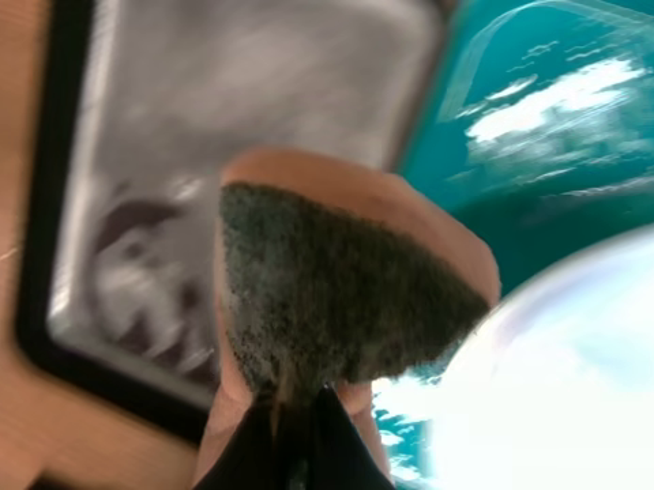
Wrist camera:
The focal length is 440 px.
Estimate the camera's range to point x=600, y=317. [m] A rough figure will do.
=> It's roughly 0.23 metres from the lens.
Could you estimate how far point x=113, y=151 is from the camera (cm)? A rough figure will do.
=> It's about 26 centimetres away.
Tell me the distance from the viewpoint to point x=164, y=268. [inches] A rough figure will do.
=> Looks like 11 inches.
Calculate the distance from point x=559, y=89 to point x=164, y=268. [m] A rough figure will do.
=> About 0.23 metres apart.
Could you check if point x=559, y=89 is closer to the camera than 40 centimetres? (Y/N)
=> Y
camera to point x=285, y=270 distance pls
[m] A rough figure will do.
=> Looks like 0.09 metres.
